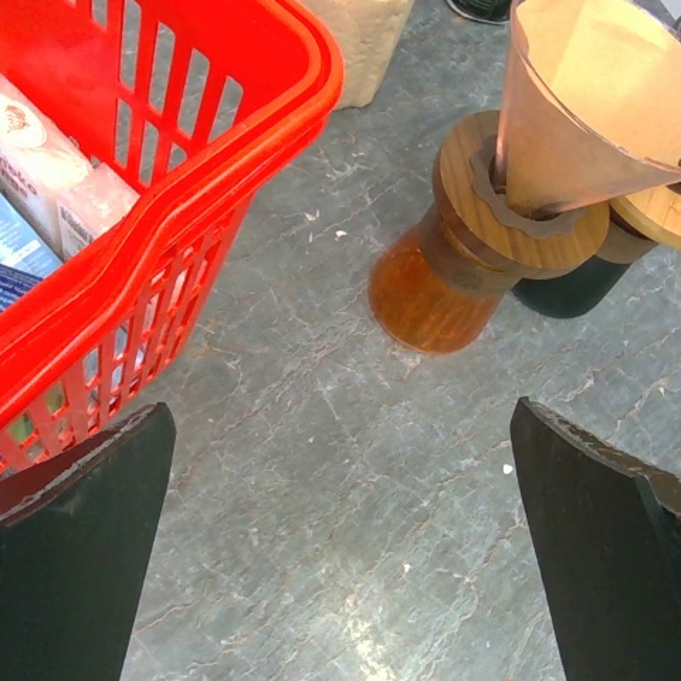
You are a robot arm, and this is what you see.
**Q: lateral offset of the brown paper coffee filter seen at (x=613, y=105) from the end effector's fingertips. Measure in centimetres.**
From here, 12.9 centimetres right.

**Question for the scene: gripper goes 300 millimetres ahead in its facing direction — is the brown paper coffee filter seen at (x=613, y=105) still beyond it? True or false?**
False.

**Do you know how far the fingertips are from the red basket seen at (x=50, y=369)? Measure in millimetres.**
The fingertips are 68 millimetres from the red basket seen at (x=50, y=369).

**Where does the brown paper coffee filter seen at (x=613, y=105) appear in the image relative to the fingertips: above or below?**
The brown paper coffee filter seen at (x=613, y=105) appears above the fingertips in the image.

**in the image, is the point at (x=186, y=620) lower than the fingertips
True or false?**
True.

